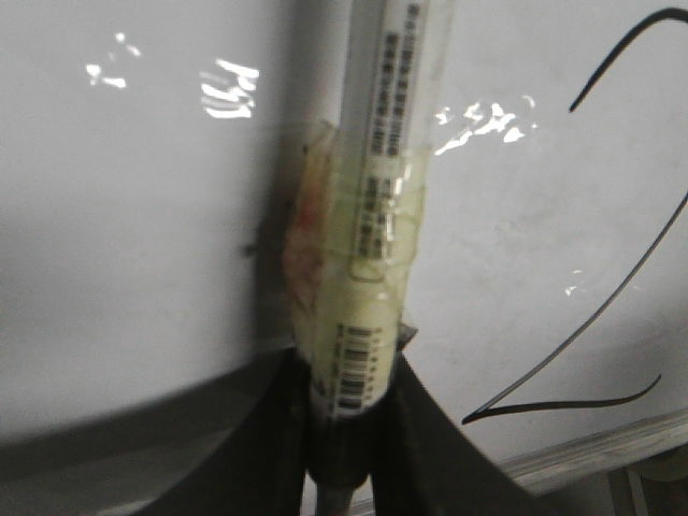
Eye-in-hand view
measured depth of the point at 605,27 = 4.3 inches.
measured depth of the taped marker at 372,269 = 3.0 inches.
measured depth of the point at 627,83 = 4.7 inches.
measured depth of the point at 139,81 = 3.0 inches.
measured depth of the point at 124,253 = 3.4 inches.
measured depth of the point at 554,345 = 6.2 inches.
